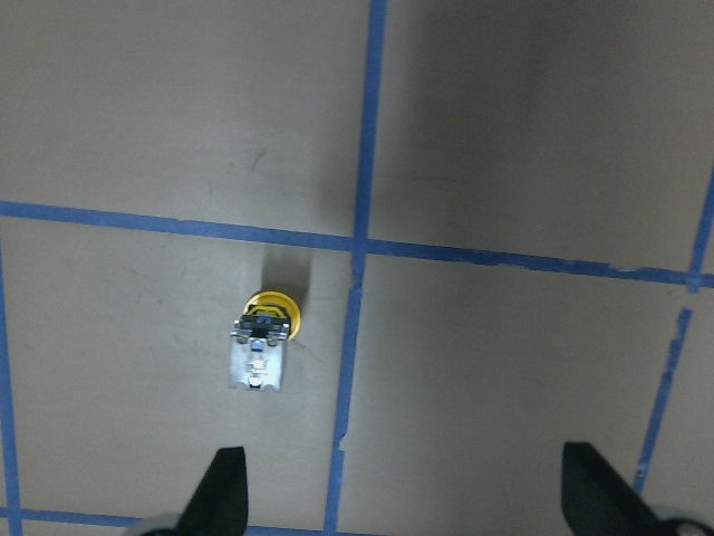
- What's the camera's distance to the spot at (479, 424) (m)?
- About 0.373 metres
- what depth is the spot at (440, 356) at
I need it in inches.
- About 14.1 inches
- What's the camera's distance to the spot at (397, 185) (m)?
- About 0.325 metres
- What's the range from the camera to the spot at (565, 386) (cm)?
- About 36.8 centimetres
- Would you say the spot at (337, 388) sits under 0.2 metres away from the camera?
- Nope
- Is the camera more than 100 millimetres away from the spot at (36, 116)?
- Yep
